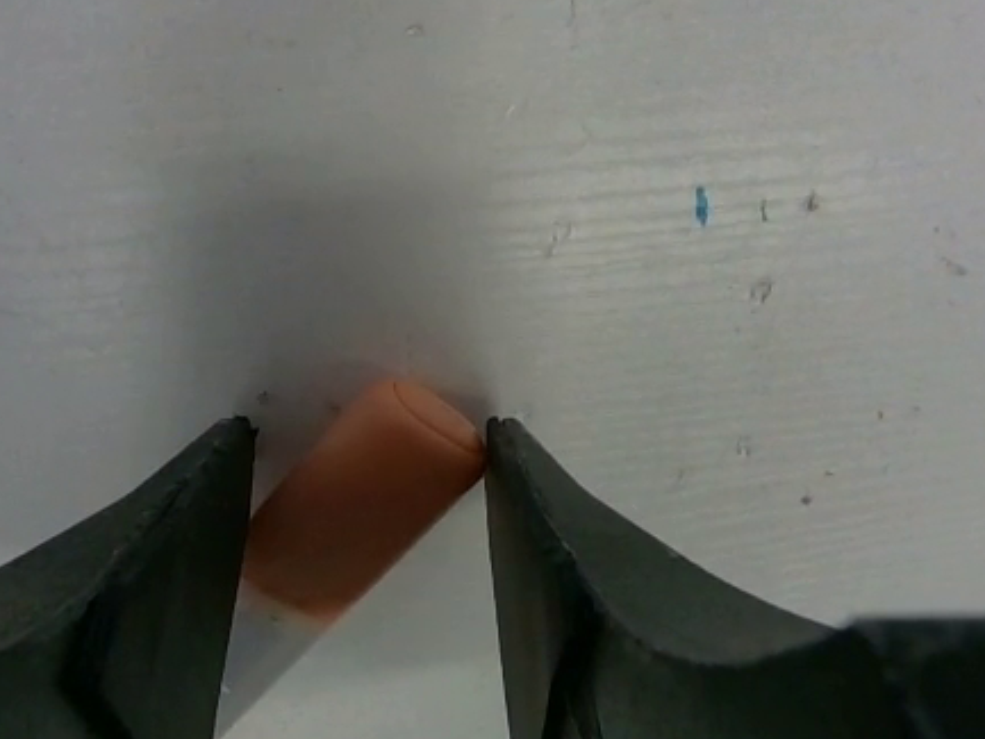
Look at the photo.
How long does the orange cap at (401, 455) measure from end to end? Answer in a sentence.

It's about 4.3 centimetres long.

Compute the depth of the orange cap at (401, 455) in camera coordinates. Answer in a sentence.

The camera is 13.9 centimetres from the orange cap at (401, 455).

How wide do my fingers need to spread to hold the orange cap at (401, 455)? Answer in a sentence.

My estimate is 2.2 centimetres.

